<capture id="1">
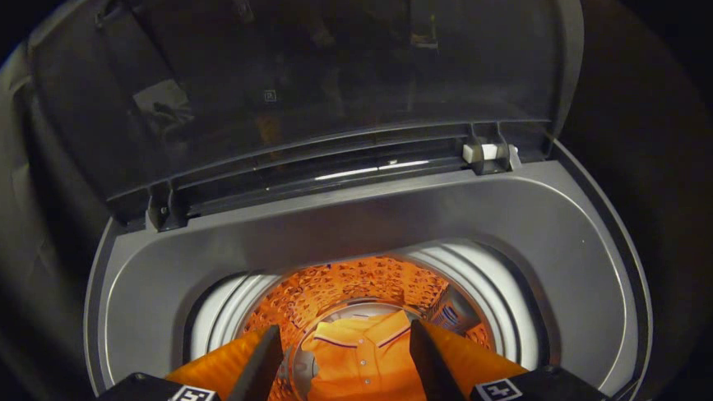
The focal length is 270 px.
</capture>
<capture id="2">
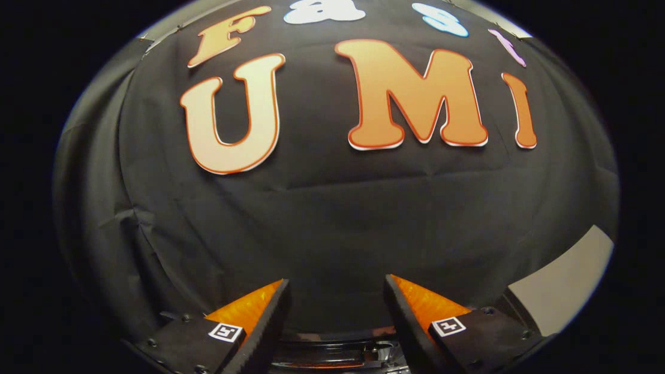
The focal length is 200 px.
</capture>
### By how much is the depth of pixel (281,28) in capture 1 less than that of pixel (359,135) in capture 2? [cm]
30.0 cm

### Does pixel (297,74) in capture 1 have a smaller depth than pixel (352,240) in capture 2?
yes

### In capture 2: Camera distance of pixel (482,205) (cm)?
43.4 cm

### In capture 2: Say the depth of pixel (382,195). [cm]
43.6 cm

